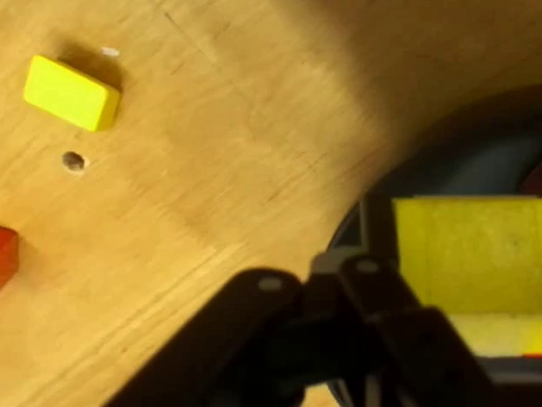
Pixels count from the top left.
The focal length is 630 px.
closer to camera: the surface at (185, 41) or the surface at (75, 215)? Answer: The surface at (185, 41)
Figure out the depth difference between the surface at (327, 78) and the closer surface at (437, 314) Answer: 14 cm
please estimate depth for the surface at (109, 238) Answer: 30 cm
Compute the norm of the vector from the surface at (185, 41) to the surface at (109, 238). Answer: 10 cm
